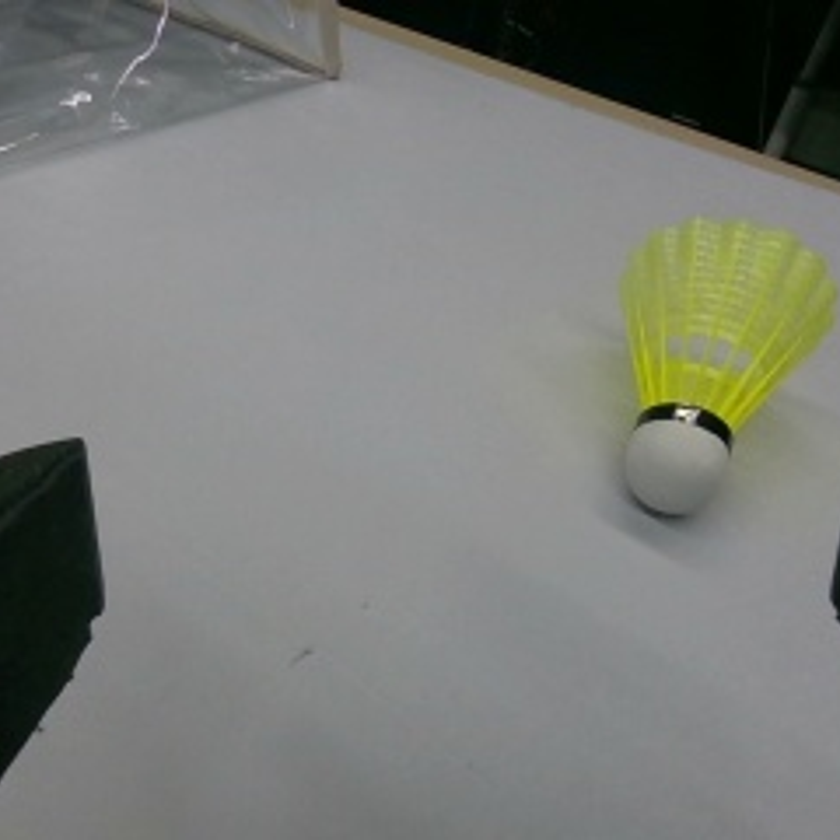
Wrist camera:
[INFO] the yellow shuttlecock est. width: 2.0 inches
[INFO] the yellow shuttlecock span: 2.8 inches
